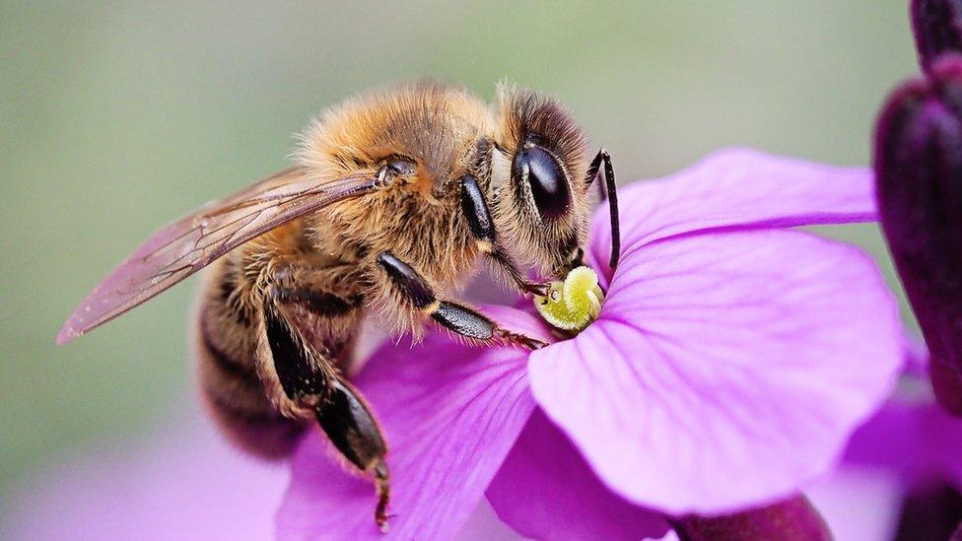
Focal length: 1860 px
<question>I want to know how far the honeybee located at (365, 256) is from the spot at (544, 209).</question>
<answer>0.5 cm</answer>
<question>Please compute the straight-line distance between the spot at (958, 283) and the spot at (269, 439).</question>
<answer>1.9 cm</answer>
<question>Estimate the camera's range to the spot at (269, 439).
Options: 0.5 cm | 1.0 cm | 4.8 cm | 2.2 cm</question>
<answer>4.8 cm</answer>
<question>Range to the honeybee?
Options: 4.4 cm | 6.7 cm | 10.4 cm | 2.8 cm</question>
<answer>4.4 cm</answer>
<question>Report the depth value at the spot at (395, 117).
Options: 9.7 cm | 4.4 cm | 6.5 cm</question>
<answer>4.4 cm</answer>
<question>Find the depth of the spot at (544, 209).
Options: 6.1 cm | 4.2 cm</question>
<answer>4.2 cm</answer>
